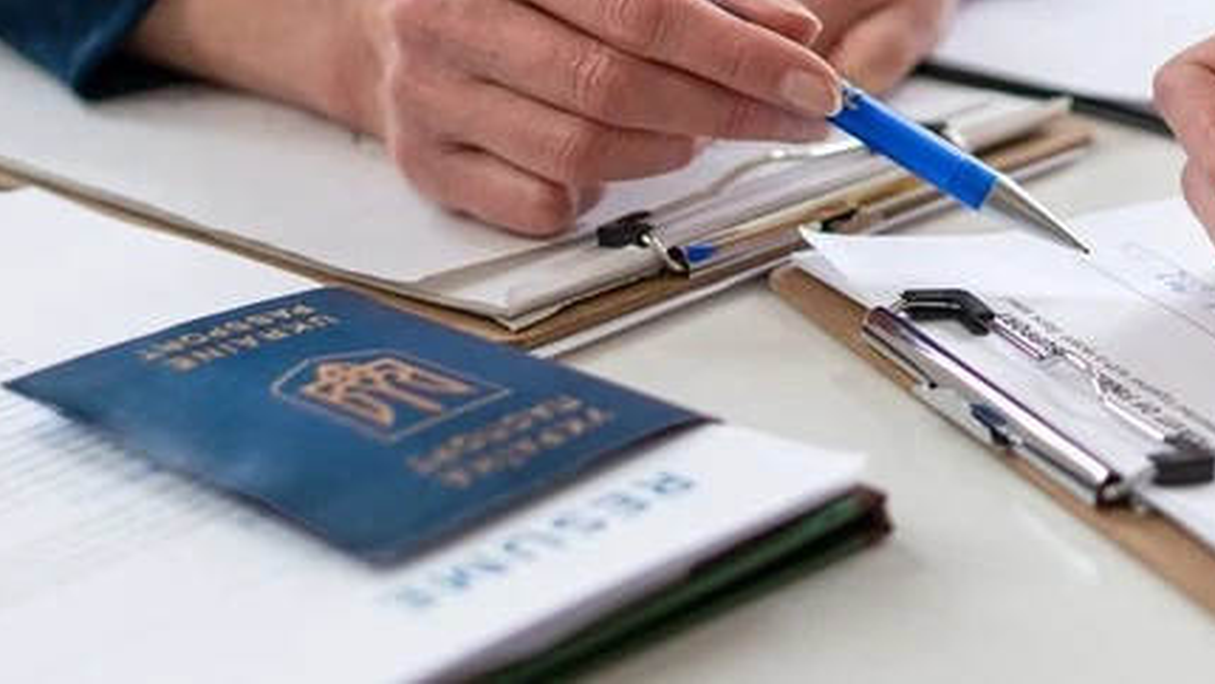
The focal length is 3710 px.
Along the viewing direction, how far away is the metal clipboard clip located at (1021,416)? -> 83.6 centimeters from the camera.
